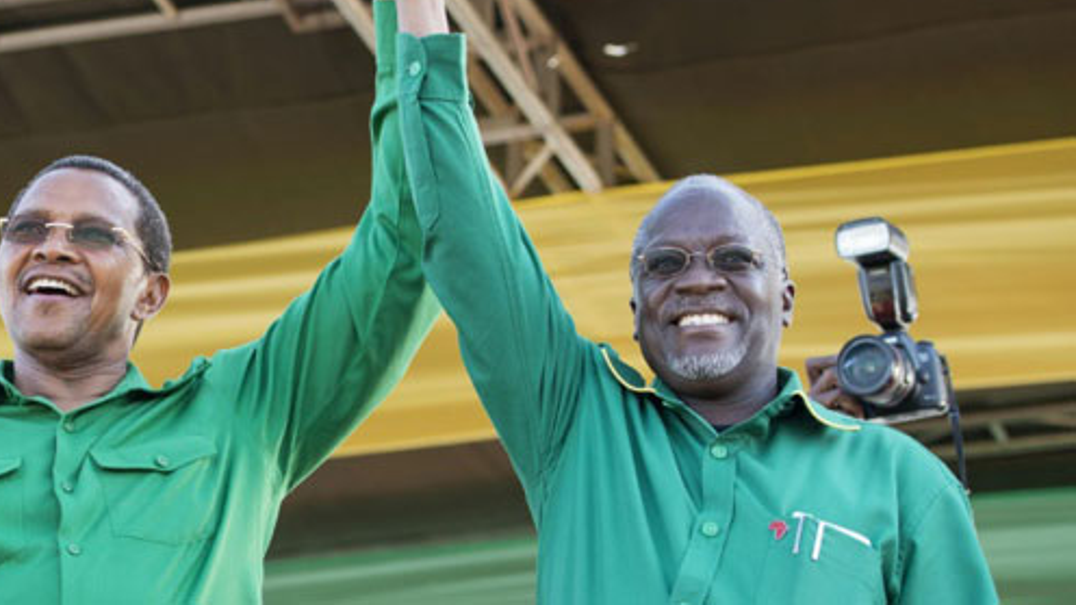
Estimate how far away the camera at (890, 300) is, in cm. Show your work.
Endpoints: (861, 219), (903, 423)
Real size ≈ 36.7 cm
Apparent size = √((903 − 861)² + (423 − 219)²) = 208 px
Focal length ≈ 4050 px
Distance = focal length × real size / apparent size = 4050 × 36.7 / 208 = 714.6 cm
